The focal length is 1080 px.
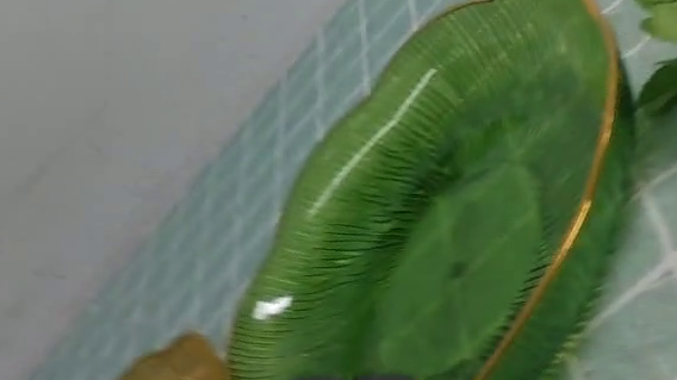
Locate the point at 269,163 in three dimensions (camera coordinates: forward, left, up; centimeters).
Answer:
(77.0, 4.9, 1.9)

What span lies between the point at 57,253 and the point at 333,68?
1.193ft

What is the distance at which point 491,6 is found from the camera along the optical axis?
48.9 cm

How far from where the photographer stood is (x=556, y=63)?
1.531 feet

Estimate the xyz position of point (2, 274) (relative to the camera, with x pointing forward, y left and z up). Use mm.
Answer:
(994, 310, -78)

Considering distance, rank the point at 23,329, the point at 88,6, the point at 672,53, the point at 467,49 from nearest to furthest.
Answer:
the point at 672,53
the point at 467,49
the point at 88,6
the point at 23,329

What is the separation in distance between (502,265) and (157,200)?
1.834ft

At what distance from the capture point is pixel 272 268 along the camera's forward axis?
1.776 ft

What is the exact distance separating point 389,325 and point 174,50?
17.02 inches

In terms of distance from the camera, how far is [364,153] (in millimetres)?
534

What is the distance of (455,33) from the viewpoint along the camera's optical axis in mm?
508

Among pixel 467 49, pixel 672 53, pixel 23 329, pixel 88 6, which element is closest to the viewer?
pixel 672 53

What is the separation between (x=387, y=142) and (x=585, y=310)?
7.37 inches

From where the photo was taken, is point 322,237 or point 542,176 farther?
point 322,237

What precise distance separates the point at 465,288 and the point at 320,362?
0.091 metres

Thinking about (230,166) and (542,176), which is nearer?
(542,176)

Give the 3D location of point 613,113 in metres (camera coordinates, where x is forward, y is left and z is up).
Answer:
(0.354, -0.090, 0.025)

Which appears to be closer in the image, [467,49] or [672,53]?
[672,53]

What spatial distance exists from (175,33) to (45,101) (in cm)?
12.7

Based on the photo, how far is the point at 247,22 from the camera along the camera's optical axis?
33.15 inches

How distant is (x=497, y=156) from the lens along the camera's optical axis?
19.11 inches

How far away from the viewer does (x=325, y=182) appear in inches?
21.32

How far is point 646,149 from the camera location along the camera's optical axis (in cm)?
39.7
